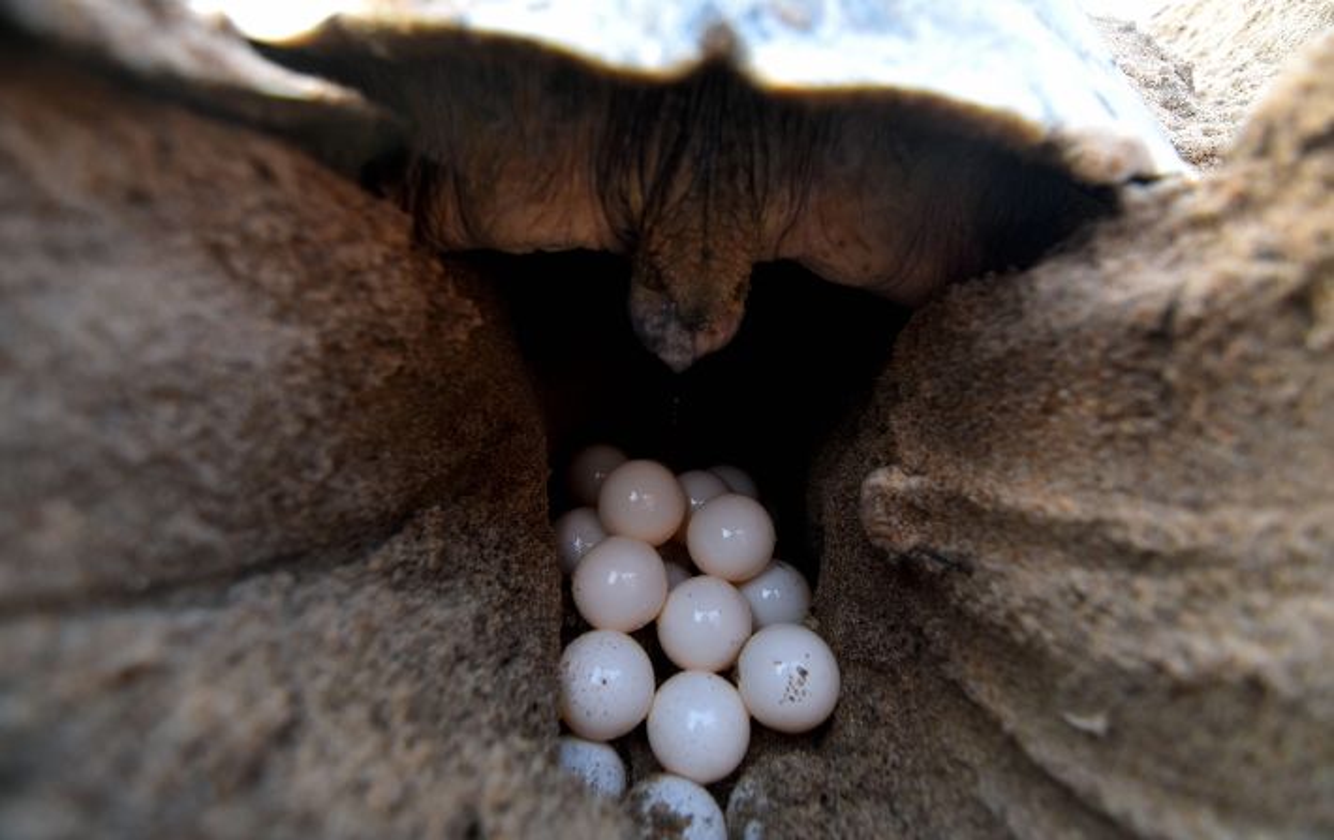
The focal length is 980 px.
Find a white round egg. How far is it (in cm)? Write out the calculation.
Position in the image: (698, 726)
Edge pixels: (682, 671), (714, 780)
Apparent size = √((714 - 682)² + (780 - 671)²) = 114 px
Physical size ≈ 4.5 cm
Distance = focal length × physical size / apparent size = 980 × 4.5 / 114 = 38.7 cm
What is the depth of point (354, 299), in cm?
30.2
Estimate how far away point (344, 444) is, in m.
0.31
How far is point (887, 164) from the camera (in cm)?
33.8
